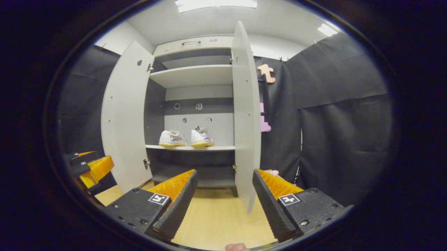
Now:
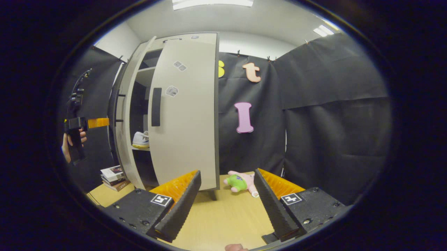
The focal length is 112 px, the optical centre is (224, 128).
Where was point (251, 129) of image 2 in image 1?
[269, 128]
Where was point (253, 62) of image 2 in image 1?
[267, 63]
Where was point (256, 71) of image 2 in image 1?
[270, 72]
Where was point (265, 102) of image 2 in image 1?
[281, 102]
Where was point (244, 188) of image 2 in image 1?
hidden
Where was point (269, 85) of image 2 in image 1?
[283, 85]
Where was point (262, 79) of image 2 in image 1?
[276, 80]
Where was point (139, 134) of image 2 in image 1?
[167, 133]
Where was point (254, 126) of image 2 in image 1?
[271, 125]
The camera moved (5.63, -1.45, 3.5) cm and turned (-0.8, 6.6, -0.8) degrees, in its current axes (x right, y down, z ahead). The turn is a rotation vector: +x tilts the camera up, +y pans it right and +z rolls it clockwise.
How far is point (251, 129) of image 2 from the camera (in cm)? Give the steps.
In image 1: (269, 128)
Lens distortion: small
With the camera's turn undone = (269, 128) rotated by (0.8, -6.6, 0.8) degrees = (255, 127)
Parallax in x = 255 − 251 = 4 px, too small to triangulate
Depth by eye ≈ 98.1 cm
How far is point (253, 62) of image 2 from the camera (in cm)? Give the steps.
In image 1: (267, 63)
Lens distortion: too large to triangulate
Depth by eye ≈ 99.7 cm
